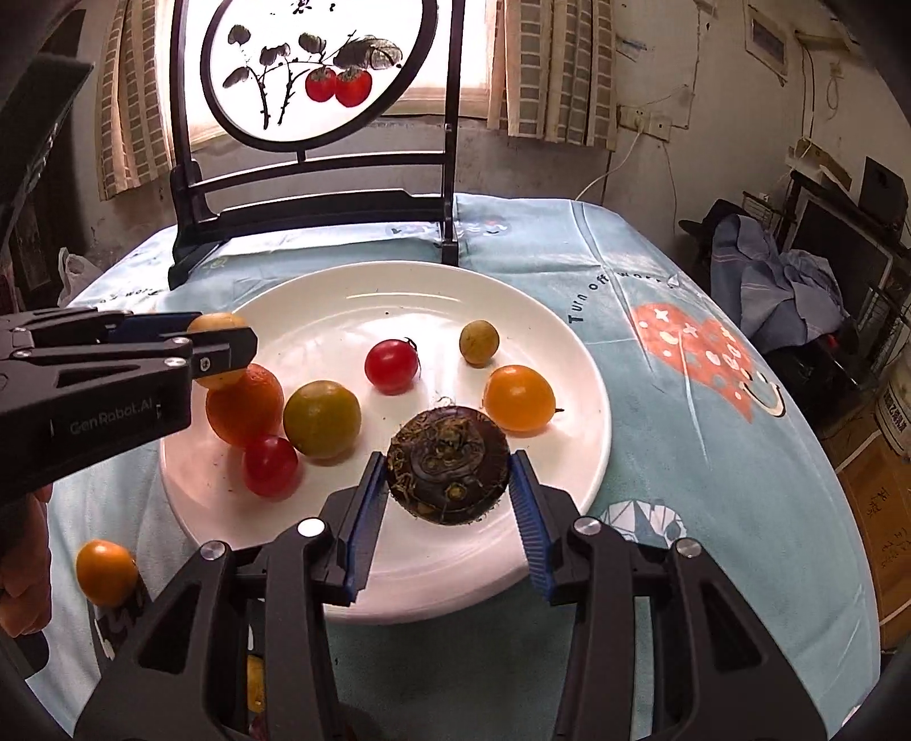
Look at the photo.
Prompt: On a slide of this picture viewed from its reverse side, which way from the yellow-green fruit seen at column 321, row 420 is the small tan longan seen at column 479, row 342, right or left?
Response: left

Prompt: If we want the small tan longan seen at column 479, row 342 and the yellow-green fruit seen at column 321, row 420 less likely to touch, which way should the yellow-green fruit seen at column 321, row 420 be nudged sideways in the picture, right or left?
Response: left

